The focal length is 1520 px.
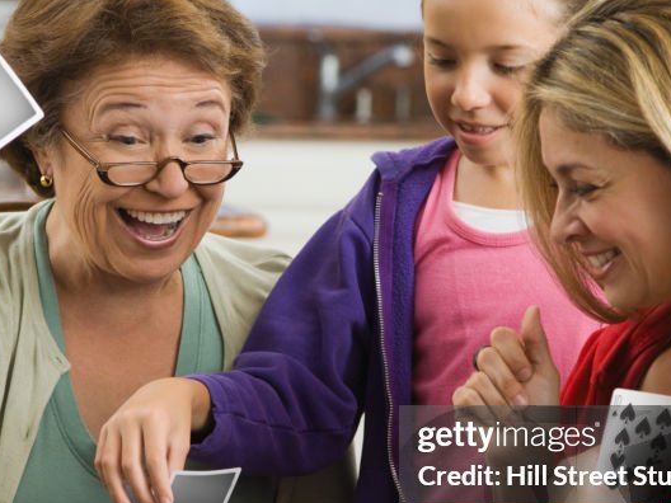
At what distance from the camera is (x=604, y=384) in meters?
1.61

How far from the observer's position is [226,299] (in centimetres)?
199

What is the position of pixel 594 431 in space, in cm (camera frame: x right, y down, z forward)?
(26, 18, 156)

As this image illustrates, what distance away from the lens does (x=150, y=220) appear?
71.4 inches

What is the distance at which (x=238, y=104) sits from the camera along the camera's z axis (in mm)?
1965

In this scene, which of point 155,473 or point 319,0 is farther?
point 319,0

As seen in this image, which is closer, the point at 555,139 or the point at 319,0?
the point at 555,139

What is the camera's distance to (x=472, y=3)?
182cm

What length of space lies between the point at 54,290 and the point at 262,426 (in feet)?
1.19

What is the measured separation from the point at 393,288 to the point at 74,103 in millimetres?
453

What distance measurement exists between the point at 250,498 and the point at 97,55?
0.57m

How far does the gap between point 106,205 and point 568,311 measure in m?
0.58

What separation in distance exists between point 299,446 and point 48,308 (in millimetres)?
371

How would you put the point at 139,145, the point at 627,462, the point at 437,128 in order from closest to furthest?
the point at 627,462, the point at 139,145, the point at 437,128

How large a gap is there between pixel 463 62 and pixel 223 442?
1.79ft

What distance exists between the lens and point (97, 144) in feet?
5.96

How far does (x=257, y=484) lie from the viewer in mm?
1866

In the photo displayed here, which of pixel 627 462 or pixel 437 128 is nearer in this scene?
pixel 627 462

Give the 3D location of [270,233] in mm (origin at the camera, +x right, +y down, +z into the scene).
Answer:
(-203, -57, 4708)

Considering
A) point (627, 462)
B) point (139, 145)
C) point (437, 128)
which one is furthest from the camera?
point (437, 128)

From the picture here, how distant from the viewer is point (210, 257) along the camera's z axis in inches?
80.8

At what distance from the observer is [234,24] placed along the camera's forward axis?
1891mm

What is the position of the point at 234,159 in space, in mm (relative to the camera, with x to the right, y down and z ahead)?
(-127, -116, 1916)
